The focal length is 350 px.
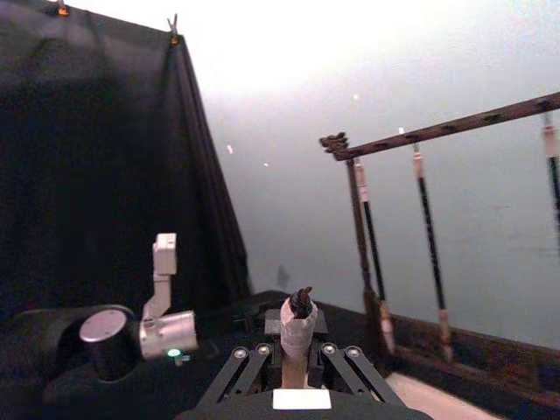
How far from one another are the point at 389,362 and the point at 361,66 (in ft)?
1.643

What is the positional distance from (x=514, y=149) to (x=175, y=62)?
39.95 inches

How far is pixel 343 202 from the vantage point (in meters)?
0.727

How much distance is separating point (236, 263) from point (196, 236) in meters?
0.161

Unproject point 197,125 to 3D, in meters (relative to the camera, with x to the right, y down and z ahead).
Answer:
(-0.264, -0.278, 1.128)

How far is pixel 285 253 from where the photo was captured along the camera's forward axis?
95.6 cm

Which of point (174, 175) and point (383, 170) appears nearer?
point (383, 170)

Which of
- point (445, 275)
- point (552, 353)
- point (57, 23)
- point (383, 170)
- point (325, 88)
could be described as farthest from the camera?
point (57, 23)

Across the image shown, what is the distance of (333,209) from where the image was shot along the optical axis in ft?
2.478

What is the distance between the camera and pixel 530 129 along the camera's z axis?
0.427 metres

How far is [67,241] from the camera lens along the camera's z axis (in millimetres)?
878

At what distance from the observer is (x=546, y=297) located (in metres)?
0.456

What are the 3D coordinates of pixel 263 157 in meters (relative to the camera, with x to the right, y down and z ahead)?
(-0.038, -0.144, 0.931)

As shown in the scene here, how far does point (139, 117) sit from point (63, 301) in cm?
54.9

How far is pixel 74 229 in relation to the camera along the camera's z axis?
0.890 meters

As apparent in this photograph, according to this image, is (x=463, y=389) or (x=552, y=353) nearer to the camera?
(x=552, y=353)

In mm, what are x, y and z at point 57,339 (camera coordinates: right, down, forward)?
(-294, 172, 455)

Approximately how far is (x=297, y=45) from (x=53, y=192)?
2.287ft

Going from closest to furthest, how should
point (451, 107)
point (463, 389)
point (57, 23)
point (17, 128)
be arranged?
point (463, 389)
point (451, 107)
point (17, 128)
point (57, 23)

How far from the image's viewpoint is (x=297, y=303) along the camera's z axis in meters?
0.127

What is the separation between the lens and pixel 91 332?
1.475 ft

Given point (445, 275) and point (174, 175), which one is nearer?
point (445, 275)

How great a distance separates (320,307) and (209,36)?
829mm
